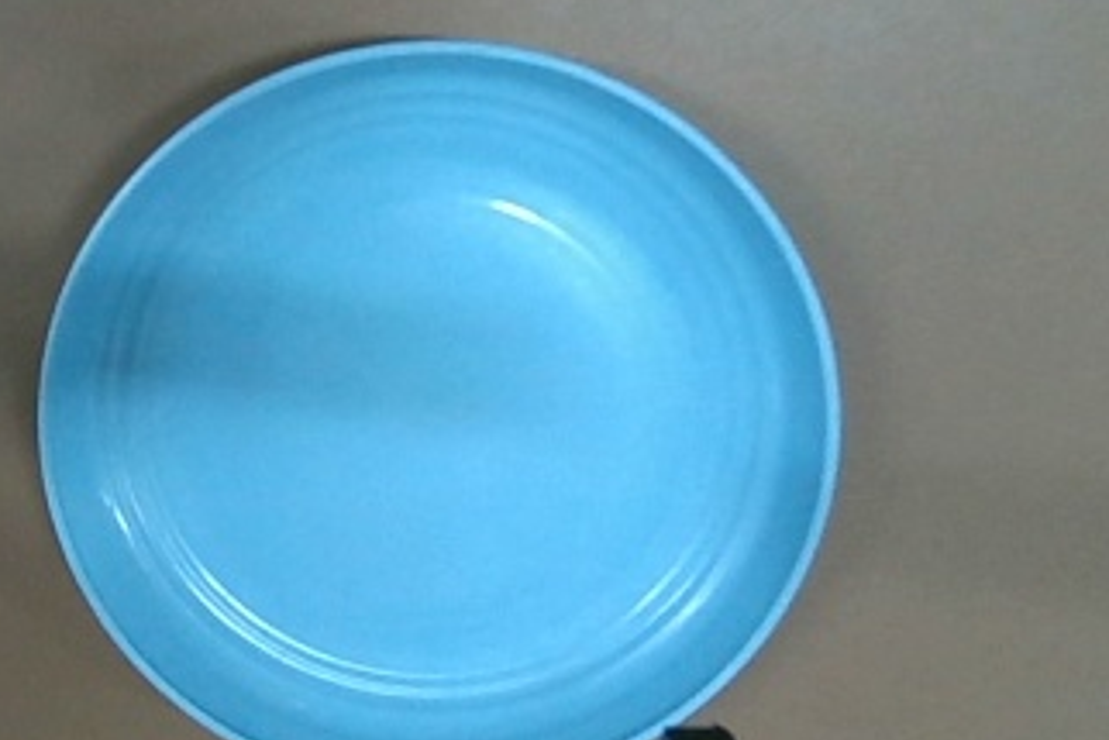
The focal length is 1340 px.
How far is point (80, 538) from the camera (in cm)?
34.0
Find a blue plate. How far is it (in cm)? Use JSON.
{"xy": [439, 404], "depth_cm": 34.7}
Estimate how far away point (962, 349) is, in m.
0.34
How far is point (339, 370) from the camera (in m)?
0.35
